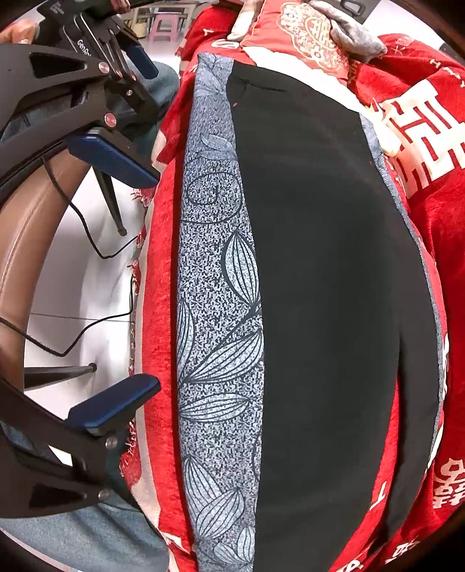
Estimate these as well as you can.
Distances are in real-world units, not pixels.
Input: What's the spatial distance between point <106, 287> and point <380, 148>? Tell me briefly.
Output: About 839mm, straight-line.
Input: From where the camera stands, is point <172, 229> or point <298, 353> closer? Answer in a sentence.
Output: That would be point <298, 353>.
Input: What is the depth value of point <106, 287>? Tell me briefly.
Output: Estimated at 637mm.
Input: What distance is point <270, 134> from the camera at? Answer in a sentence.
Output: I'd estimate 204mm.
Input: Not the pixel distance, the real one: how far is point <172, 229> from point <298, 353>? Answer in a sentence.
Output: The distance is about 154mm.
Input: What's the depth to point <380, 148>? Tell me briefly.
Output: Roughly 314mm.
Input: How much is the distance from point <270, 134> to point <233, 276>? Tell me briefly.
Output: About 178mm, straight-line.
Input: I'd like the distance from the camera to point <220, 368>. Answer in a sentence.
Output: I'd say 129mm.
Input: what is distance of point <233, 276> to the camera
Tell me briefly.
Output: Depth: 149mm.
